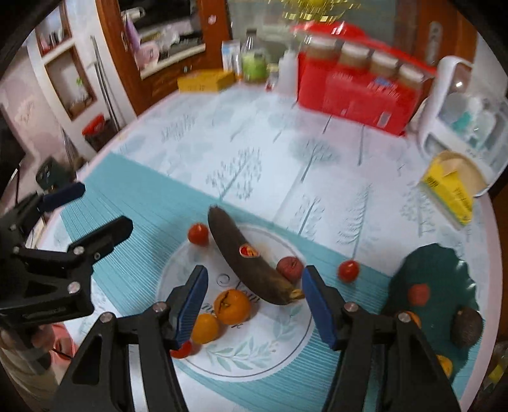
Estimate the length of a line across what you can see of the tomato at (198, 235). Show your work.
Physical size ≈ 2.8 cm
Opposite edges: (198, 222), (198, 245)
Size in pixels = 245 - 222 = 23 px
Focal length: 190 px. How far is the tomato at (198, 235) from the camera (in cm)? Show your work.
Depth = focal length * physical size / size in pixels = 190 * 2.8 / 23 = 23.1 cm
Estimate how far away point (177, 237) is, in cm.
25.8
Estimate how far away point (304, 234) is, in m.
0.248
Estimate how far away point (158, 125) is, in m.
0.427
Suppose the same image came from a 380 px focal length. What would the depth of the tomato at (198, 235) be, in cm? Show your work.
Depth = focal length * physical size / size in pixels = 380 * 2.8 / 23 = 46.3 cm
